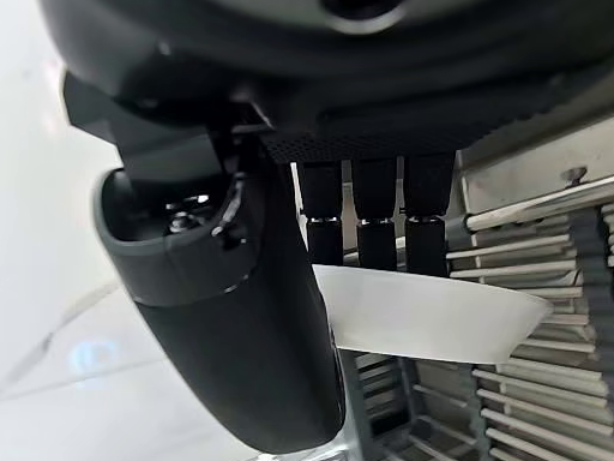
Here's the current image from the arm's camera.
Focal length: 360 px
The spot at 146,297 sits 61 millimetres from the camera.
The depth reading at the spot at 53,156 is 406 millimetres.
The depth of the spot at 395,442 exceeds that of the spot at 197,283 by 252 millimetres.
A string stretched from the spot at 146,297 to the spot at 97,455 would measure 433 millimetres.
